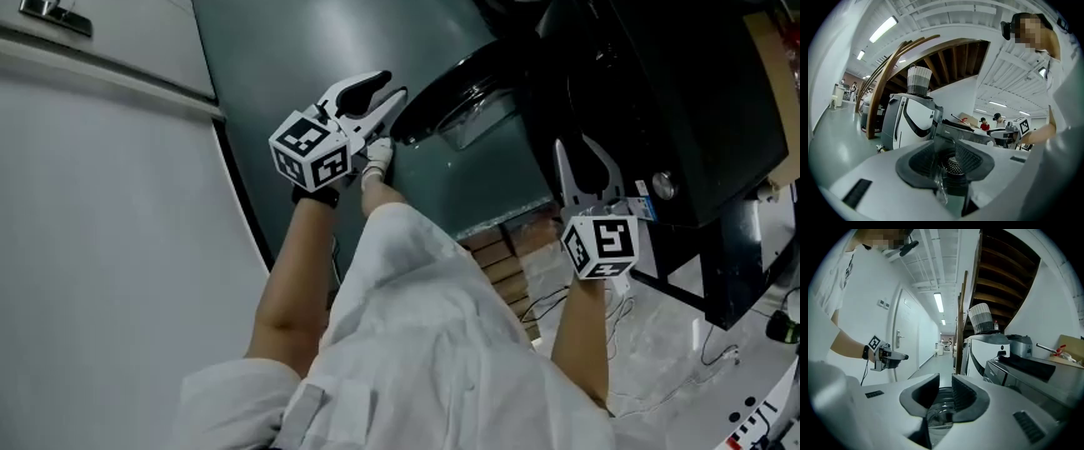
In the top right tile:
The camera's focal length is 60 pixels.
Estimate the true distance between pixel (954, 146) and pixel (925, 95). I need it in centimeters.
roughly 85.4 centimetres

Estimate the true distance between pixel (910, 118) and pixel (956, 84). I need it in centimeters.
roughly 183.6 centimetres

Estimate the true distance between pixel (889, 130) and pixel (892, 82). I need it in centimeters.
roughly 119.7 centimetres

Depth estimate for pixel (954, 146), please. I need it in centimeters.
About 52.2 centimetres.

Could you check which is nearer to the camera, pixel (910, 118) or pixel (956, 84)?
Pixel (910, 118) is closer to the camera.

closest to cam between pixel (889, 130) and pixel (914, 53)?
Pixel (889, 130) is nearer.

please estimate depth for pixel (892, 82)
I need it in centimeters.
Close to 125.0 centimetres.

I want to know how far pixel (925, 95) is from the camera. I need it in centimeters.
The camera is 103.0 centimetres from pixel (925, 95).

